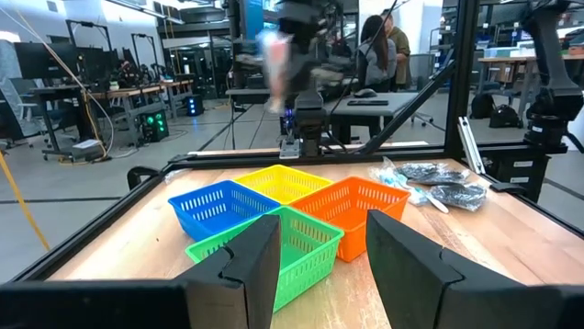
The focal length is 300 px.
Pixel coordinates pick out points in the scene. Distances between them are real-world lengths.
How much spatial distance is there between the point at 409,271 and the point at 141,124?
4.021m

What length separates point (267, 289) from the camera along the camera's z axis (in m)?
0.080

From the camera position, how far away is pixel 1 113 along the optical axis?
342.3cm

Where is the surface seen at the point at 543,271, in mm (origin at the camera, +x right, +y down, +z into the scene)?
(298, 127, 345)

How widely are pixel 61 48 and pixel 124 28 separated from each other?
3.750 feet

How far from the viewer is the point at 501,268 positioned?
13.90 inches

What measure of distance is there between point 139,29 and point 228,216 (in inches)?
183.86

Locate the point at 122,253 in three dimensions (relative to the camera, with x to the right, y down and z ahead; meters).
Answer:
(-0.250, 0.131, 0.437)

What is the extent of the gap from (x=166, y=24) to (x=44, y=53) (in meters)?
1.743

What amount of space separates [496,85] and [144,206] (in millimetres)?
4314

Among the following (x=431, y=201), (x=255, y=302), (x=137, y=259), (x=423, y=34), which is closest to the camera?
(x=255, y=302)

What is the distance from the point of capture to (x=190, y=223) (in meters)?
0.421

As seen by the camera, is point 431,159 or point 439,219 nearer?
point 439,219

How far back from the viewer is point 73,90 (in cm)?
329.0

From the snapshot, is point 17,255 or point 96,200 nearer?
point 17,255

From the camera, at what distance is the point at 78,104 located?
340.5cm

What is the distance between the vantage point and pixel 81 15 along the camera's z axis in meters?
3.743

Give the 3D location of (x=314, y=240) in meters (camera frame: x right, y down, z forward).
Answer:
(0.029, 0.097, 0.380)

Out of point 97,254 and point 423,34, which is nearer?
point 97,254

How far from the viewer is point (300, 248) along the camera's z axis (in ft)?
1.322

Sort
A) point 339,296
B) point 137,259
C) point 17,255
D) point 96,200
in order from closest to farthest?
point 339,296 < point 137,259 < point 17,255 < point 96,200

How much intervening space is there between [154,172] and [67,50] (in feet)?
11.198

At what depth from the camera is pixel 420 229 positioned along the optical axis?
449mm
